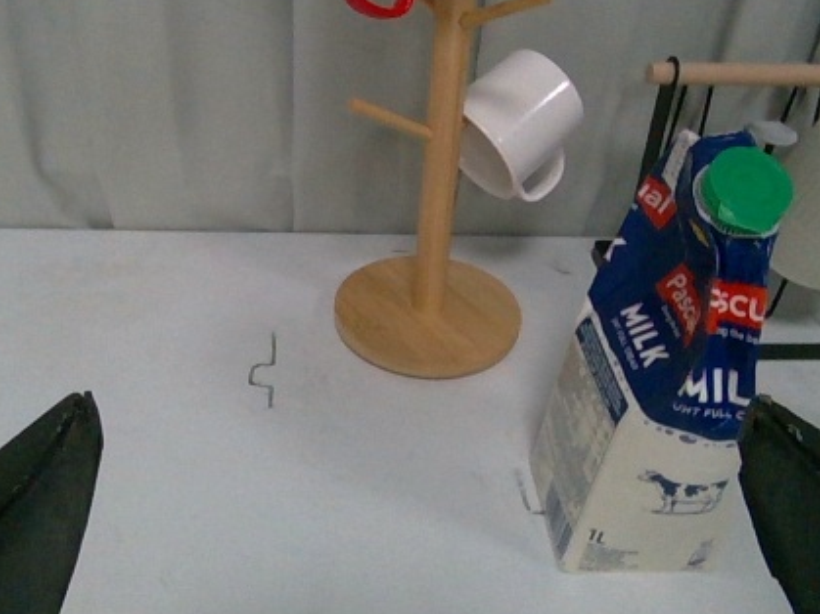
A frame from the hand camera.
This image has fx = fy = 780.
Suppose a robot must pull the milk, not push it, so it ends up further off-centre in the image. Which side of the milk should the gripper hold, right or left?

right

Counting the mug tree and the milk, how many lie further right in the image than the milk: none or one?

none

